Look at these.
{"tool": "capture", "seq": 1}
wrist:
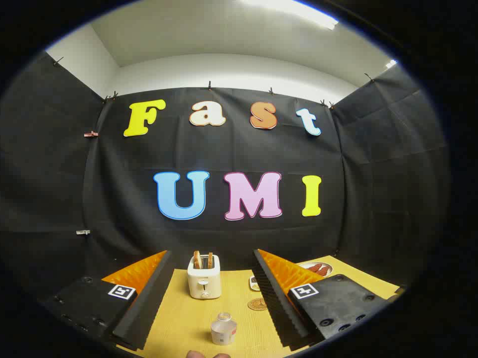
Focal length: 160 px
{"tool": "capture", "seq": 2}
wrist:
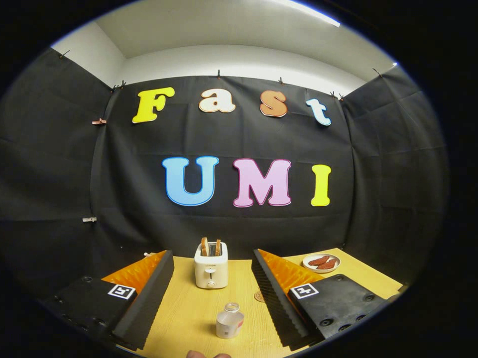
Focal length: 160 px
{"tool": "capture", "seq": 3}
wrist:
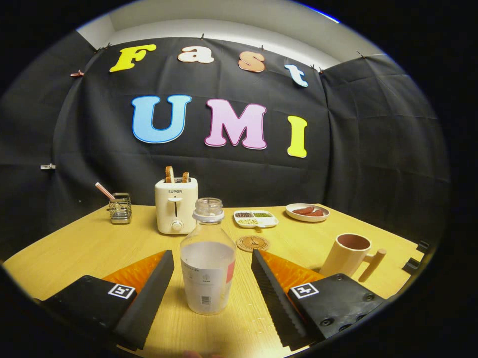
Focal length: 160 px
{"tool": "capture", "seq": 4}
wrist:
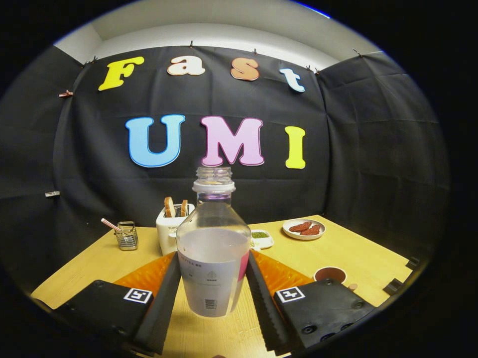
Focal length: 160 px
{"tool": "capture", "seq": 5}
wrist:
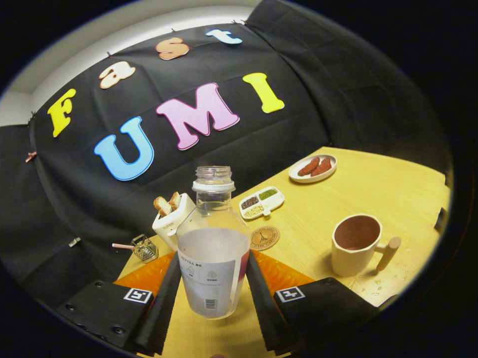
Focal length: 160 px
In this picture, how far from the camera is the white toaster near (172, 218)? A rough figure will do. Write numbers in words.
Thirty-nine centimetres

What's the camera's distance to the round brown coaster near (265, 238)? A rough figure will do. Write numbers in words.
Thirty-eight centimetres

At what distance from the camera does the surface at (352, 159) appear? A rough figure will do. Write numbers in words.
Fifty-seven centimetres

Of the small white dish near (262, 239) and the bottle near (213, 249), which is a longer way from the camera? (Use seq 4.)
The small white dish

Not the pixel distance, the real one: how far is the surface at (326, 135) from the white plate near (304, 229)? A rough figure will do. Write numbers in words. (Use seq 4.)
Eighty-seven centimetres

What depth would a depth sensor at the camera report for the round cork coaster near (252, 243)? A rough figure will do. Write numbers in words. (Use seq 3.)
Thirty-nine centimetres

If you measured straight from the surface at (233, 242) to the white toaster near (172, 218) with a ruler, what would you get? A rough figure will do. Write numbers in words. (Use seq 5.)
Thirty-four centimetres

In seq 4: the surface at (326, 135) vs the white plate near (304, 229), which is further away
The surface at (326, 135)

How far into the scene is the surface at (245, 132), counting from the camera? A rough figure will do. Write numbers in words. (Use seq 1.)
One hundred one centimetres

